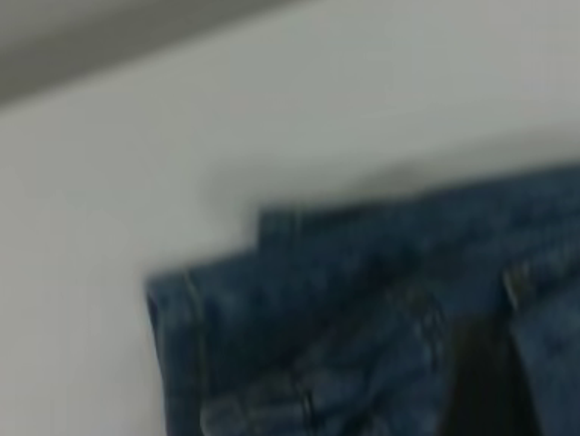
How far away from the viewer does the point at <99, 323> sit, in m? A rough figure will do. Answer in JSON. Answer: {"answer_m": 0.43}
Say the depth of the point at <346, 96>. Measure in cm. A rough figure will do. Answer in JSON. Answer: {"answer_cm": 43}
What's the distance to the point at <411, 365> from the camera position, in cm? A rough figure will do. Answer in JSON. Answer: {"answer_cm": 41}
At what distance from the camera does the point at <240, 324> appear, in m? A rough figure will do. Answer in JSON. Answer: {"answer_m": 0.42}
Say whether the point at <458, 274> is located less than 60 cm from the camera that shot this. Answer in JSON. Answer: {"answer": true}
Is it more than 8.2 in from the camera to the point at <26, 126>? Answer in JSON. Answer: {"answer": true}
